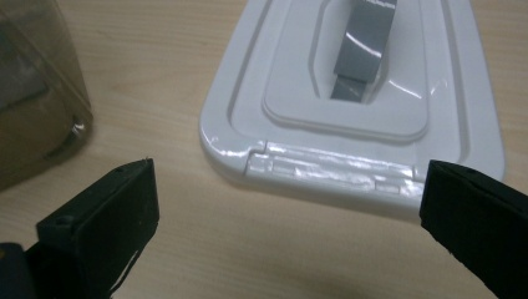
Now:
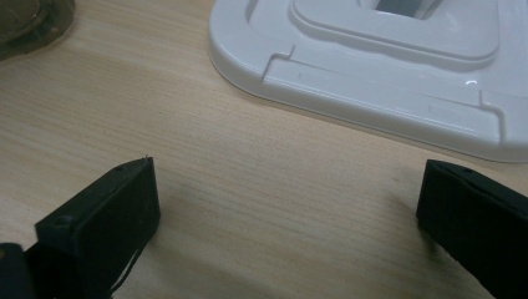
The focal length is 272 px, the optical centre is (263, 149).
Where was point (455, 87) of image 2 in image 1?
[396, 162]
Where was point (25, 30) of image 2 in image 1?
[58, 144]
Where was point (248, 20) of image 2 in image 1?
[230, 121]
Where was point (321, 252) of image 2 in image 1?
out of view
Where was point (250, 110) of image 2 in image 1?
[238, 195]
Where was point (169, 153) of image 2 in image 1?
[177, 240]
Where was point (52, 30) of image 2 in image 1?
[78, 140]
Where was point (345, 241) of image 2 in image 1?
out of view
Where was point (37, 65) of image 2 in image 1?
[69, 172]
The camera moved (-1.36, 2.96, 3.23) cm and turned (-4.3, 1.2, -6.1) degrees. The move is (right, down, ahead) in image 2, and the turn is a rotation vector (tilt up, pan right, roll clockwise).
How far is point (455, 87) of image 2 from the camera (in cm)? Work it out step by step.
Match in image 1: (396, 162)
Lens distortion: small
Corrected for the turn = (396, 162) rotated by (4.3, -1.2, 6.1) degrees = (388, 155)
Parallax in y = 155 − 87 = 68 px
Pixels from centre = 155 − 149 = 6 px
Depth = (focal length × move down − pixels from centre × move ahead) / parallax = (272 × 2.96 − 6 × 3.23) / 68 = (805.12 − 19.38) / 68 = 785.74 / 68 = 11.6 cm
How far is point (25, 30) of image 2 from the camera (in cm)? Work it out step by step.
Match in image 1: (58, 144)
Lens distortion: small
Corrected for the turn = (58, 144) rotated by (4.3, -1.2, 6.1) degrees = (50, 101)
Parallax in y = 101 − 30 = 71 px
Pixels from centre = 101 − 149 = -48 px
Depth = (focal length × move down − pixels from centre × move ahead) / parallax = (272 × 2.96 − (-48) × 3.23) / 71 = (805.12 − (-155.04)) / 71 = 960.16 / 71 = 13.5 cm
